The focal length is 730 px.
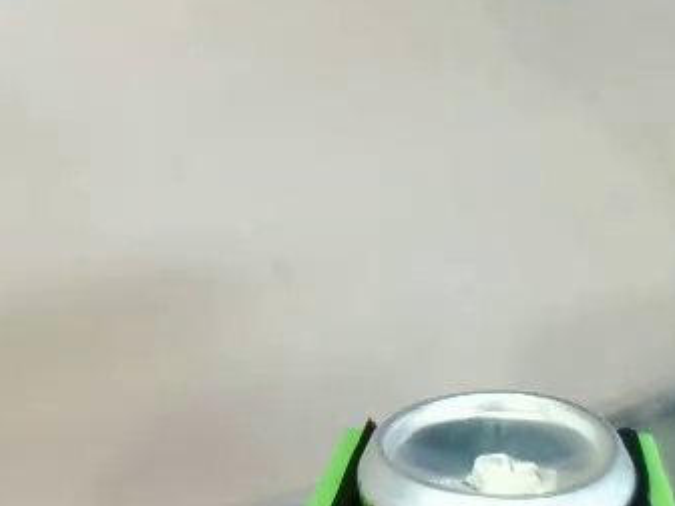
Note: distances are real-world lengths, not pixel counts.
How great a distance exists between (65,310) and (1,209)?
0.061m

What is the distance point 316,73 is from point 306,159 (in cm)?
4.8

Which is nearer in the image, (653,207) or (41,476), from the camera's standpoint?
(41,476)

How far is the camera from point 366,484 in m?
0.120

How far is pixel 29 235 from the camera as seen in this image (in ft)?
1.144

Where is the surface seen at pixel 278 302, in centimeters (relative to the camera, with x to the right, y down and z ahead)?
(-3.2, 2.6, 39.0)

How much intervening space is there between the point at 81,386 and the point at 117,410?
0.023 meters

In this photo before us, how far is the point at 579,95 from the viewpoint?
0.446 meters

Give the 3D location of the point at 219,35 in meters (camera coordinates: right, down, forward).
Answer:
(-0.064, -0.115, 0.375)

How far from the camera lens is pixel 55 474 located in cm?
35.5

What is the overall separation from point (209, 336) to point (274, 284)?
44 mm

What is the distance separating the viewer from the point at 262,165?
385 millimetres

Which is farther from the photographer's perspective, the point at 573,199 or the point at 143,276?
the point at 573,199

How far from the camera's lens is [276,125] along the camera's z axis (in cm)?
38.7

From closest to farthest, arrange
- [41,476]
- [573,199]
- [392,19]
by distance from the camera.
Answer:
[41,476] → [392,19] → [573,199]

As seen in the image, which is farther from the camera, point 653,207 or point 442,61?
point 653,207

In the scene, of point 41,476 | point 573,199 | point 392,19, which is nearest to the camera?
point 41,476

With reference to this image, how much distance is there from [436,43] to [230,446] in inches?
10.10

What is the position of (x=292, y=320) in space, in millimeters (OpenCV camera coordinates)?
(-25, 36, 393)

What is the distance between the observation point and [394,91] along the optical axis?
0.406m

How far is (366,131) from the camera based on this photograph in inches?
15.82

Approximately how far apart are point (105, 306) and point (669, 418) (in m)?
0.368

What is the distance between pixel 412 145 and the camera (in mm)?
412
